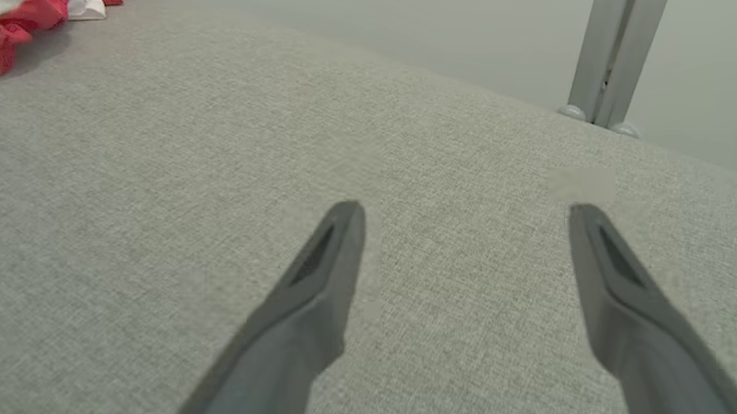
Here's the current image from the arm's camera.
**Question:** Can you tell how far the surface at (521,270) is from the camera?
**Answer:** 21.6 cm

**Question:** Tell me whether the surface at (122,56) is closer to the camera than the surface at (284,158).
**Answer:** no

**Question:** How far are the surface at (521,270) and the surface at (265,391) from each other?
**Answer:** 16.4 cm

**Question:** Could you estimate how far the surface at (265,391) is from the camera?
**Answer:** 7.2 cm

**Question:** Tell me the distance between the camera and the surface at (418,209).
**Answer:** 24.7 cm

